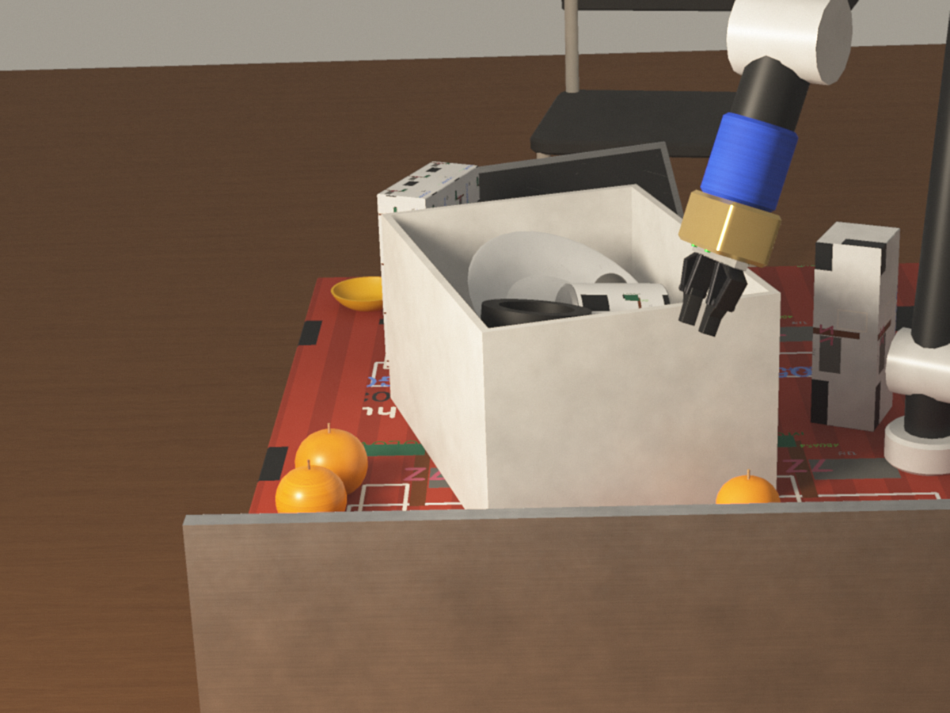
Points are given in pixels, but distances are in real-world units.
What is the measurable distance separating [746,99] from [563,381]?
1.453 feet

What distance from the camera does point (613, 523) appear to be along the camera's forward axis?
5.614 ft

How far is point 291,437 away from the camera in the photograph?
2.209 meters

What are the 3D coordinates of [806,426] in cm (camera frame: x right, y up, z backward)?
(36.0, -7.6, -218.9)

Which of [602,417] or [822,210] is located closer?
[602,417]

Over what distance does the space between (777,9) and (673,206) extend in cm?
111.5

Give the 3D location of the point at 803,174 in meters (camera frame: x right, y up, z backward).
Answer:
(0.858, 0.475, -5.259)

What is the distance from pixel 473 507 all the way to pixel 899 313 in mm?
768

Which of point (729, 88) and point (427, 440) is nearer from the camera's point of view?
point (427, 440)

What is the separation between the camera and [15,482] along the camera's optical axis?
142.15 inches

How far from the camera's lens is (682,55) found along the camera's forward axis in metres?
6.585

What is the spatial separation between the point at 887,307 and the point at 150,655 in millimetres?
1358

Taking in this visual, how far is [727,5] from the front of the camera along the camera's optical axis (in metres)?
4.146

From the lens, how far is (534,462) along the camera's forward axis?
6.329 ft

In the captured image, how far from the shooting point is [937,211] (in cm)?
200.9

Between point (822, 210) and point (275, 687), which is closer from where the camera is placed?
point (275, 687)

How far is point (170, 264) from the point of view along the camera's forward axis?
473.9cm
